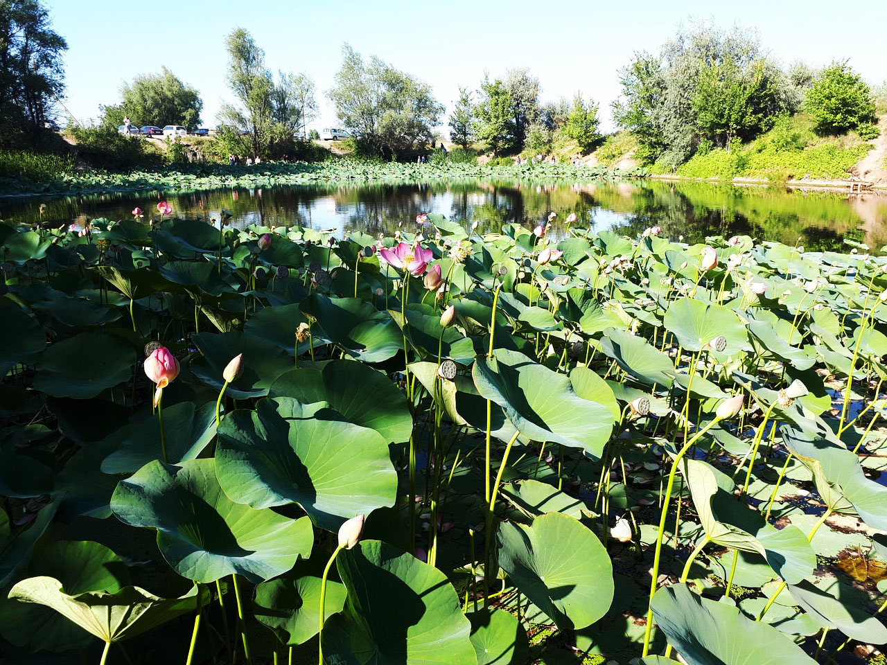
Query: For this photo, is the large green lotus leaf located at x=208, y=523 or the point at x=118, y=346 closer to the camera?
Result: The large green lotus leaf located at x=208, y=523.
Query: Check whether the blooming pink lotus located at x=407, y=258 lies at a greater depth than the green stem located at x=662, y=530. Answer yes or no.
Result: Yes.
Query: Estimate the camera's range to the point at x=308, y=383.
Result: 1.79 m.
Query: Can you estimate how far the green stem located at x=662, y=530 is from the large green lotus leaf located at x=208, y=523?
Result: 1.25 m.
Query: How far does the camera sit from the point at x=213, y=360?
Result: 1.89 m.
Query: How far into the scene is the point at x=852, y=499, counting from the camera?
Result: 1.82 m.
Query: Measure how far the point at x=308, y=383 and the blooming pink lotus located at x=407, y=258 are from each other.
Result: 0.55 m.
